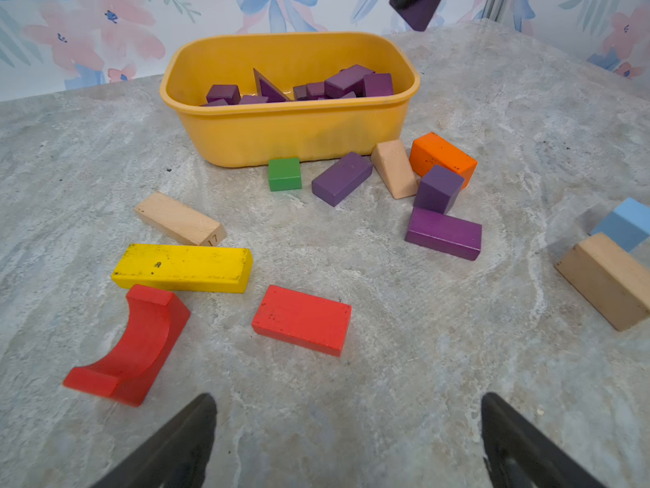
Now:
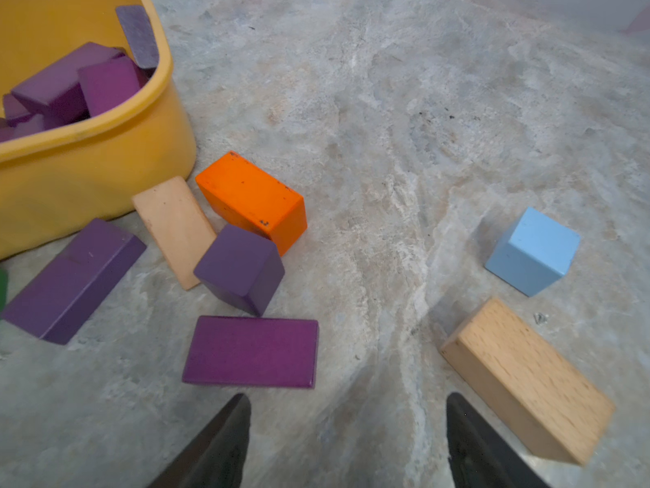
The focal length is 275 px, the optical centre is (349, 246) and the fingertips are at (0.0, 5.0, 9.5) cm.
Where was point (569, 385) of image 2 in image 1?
[649, 279]
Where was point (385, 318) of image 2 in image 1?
[517, 242]
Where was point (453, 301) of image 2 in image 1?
[565, 245]
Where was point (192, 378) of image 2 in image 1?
[414, 230]
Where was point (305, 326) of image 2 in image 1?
[475, 225]
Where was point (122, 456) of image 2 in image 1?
[369, 259]
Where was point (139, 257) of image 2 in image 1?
[367, 178]
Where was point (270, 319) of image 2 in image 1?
[453, 218]
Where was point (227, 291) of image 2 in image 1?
[439, 192]
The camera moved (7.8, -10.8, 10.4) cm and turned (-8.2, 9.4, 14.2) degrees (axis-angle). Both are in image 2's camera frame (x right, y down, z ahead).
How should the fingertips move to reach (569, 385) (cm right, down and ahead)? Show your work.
In image 1: (649, 279)
Lens distortion: small
Corrected for the turn = (649, 279) rotated by (8.2, -9.4, -14.2) degrees = (562, 178)
Parallax in y = 178 - 385 = -207 px
Pixels from centre = 178 - 246 = -68 px
Depth = (focal length × move down - pixels from centre × move ahead) / parallax = (275 × (-10.8) - (-68) × 10.4) / (-207) = (-2970 - (-707.2)) / (-207) = -2262.8 / (-207) = 10.9 cm
Right of the camera ≈ 8.8 cm
Down from the camera ≈ 5.2 cm
From the fingertips = (right, down, depth) - fingertips = (8.8, 5.2, 10.9) - (0.0, 5.0, 9.5) = (8.8, 0.2, 1.4) cm
Between the fingers? no
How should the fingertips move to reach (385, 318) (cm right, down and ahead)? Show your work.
In image 1: (517, 242)
Lens distortion: small
Corrected for the turn = (517, 242) rotated by (8.2, -9.4, -14.2) degrees = (453, 171)
Parallax in y = 171 - 318 = -147 px
Pixels from centre = 171 - 246 = -75 px
Depth = (focal length × move down - pixels from centre × move ahead) / parallax = (275 × (-10.8) - (-75) × 10.4) / (-147) = (-2970 - (-780)) / (-147) = -2190 / (-147) = 14.9 cm
Right of the camera ≈ 1.9 cm
Down from the camera ≈ 3.6 cm
From the fingertips = (right, down, depth) - fingertips = (1.9, 3.6, 14.9) - (0.0, 5.0, 9.5) = (1.9, -1.4, 5.4) cm
Between the fingers? no
